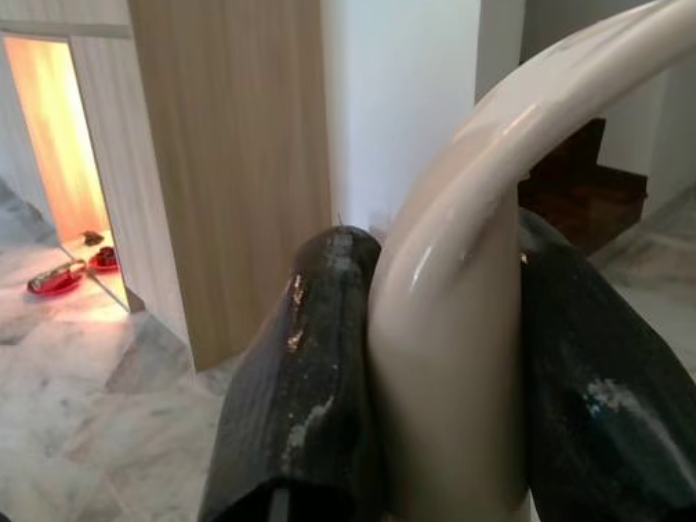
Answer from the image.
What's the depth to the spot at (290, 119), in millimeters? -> 1249 mm
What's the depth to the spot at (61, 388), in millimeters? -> 1317 mm
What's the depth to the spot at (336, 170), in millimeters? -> 1372 mm
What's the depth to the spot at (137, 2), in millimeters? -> 962 mm
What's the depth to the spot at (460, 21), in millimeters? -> 973 mm
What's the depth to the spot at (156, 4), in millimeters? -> 981 mm
